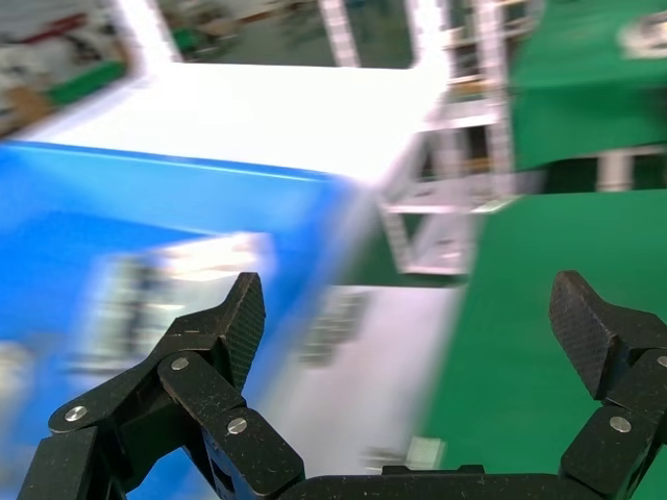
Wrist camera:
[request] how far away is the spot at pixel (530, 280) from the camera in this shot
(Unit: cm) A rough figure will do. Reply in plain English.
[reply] Seen from the camera, the spot at pixel (530, 280) lies at a depth of 64 cm.
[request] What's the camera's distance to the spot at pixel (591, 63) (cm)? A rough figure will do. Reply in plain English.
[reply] The spot at pixel (591, 63) lies at roughly 124 cm from the camera.
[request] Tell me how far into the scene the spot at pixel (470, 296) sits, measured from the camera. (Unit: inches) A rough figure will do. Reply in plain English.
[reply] The spot at pixel (470, 296) sits 26 in from the camera.
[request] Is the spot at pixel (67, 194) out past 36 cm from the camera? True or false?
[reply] True
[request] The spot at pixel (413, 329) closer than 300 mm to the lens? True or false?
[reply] False
